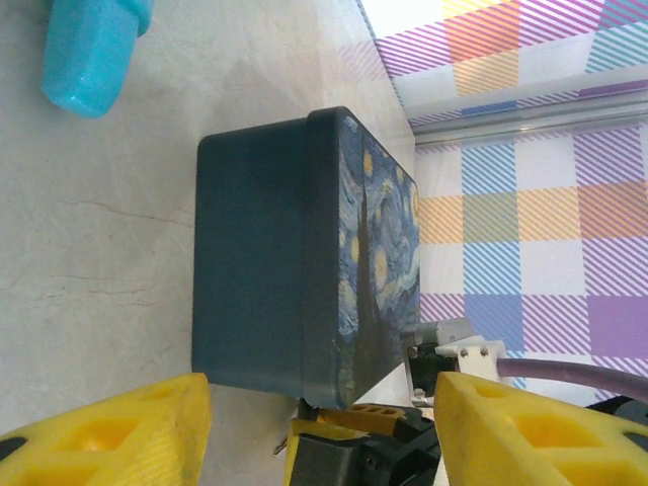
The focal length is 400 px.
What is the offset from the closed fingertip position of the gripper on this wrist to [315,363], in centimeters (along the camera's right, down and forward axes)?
(-0.2, 1.3, 6.9)

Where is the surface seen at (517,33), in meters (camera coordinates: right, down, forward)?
(0.260, -0.274, 0.512)

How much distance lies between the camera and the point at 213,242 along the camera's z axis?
0.615 ft

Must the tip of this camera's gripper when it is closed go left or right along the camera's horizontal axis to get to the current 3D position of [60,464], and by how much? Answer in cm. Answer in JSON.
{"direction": "left", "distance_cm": 3.8}

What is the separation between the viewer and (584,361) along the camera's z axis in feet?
1.893

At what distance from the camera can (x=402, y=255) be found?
0.830 ft

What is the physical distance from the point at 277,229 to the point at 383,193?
0.073m

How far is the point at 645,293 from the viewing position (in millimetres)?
567

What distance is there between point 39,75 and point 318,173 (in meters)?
0.102

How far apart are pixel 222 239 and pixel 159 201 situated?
32mm

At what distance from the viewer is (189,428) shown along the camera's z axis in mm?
80

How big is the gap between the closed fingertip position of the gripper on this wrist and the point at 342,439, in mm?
129

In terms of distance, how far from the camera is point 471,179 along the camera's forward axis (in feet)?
2.320

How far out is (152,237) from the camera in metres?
0.168

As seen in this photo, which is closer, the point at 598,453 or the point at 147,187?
the point at 598,453

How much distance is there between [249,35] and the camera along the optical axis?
239 millimetres

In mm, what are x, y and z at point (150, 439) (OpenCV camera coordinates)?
(-27, 31, 63)

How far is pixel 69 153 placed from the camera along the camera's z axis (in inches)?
5.34

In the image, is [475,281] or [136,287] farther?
[475,281]

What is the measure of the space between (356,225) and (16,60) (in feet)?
0.437

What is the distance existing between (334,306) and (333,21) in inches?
12.33

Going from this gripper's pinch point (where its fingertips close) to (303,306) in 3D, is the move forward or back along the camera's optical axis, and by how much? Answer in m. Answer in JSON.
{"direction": "forward", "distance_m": 0.073}

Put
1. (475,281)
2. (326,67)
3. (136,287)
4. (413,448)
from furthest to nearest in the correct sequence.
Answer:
(475,281) > (326,67) > (413,448) > (136,287)

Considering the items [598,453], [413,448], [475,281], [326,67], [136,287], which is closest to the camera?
[598,453]

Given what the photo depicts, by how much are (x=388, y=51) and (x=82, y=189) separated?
0.514 m

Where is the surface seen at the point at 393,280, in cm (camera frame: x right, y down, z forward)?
(4.4, 2.1, 23.2)

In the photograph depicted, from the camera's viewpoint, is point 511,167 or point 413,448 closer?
point 413,448
